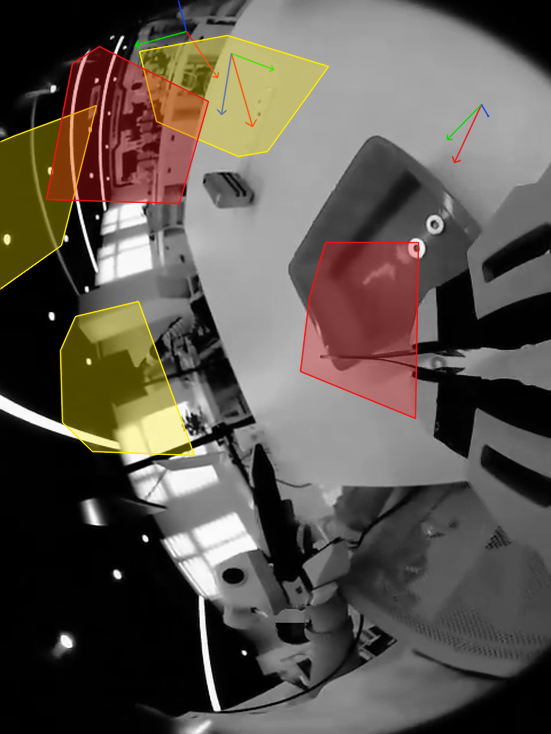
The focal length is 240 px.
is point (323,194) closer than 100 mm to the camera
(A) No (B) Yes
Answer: (A)
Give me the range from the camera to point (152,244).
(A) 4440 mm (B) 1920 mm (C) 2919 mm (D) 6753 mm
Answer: (A)
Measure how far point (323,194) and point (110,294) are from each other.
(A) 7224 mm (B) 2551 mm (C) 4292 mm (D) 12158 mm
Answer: (C)
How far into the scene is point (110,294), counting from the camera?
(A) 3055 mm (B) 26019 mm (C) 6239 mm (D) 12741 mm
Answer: (A)
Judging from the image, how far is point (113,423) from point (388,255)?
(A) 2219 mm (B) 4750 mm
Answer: (B)
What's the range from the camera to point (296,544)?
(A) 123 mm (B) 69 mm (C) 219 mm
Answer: (C)
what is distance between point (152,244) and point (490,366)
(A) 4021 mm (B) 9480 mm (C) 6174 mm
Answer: (C)
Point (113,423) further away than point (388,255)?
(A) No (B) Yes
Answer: (B)
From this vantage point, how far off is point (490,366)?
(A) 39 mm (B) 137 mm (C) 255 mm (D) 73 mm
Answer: (B)
